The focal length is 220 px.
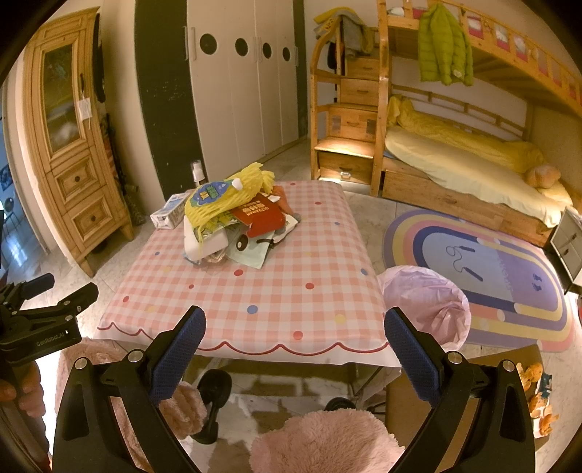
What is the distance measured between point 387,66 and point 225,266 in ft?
4.598

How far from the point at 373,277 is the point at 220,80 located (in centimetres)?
160.1

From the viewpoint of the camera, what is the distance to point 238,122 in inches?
59.49

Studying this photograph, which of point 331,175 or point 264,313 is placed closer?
point 264,313

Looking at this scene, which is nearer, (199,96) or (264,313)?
(264,313)

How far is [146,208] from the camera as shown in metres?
1.318

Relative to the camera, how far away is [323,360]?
0.850 feet

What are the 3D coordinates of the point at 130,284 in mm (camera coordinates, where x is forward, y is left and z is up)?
(332, 305, -68)

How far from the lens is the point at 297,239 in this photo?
40.9cm

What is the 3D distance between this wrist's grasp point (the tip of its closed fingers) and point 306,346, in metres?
0.153

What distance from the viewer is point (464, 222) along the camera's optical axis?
45.97 inches

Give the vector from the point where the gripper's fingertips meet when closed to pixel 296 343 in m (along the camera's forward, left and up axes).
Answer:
(0.128, -0.002, -0.080)

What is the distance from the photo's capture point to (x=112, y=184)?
92.3 centimetres

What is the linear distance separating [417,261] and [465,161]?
0.911 meters

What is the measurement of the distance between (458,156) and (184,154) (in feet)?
6.076

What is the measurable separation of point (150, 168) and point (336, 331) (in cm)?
130.1

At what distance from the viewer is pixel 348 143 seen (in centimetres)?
147.9

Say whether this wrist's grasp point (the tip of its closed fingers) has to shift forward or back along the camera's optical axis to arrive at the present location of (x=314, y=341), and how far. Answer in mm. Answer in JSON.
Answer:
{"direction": "forward", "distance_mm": 128}

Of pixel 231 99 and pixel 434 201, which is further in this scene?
pixel 231 99

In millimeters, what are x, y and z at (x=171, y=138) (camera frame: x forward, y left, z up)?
(1048, 709, 638)

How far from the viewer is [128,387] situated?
0.046 metres

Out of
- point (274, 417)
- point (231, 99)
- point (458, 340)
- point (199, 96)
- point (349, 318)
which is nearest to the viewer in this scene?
point (349, 318)

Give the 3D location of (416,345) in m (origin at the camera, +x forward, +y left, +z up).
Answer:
(0.073, -0.048, -0.038)

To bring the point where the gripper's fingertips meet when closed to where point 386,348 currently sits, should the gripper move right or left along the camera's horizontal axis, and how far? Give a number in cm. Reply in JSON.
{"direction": "right", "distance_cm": 11.7}

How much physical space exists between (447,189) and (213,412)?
158.5 cm

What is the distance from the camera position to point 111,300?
30.5cm

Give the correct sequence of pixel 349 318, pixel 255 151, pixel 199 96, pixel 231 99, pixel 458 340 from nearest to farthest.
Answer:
pixel 349 318 → pixel 458 340 → pixel 199 96 → pixel 231 99 → pixel 255 151
